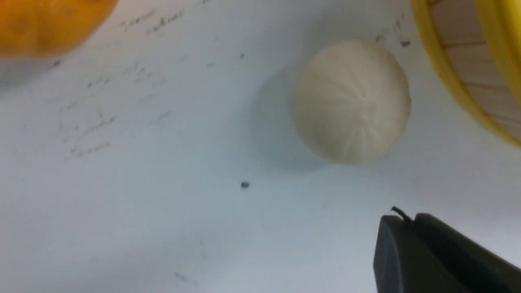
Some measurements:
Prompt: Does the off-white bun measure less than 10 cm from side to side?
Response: Yes.

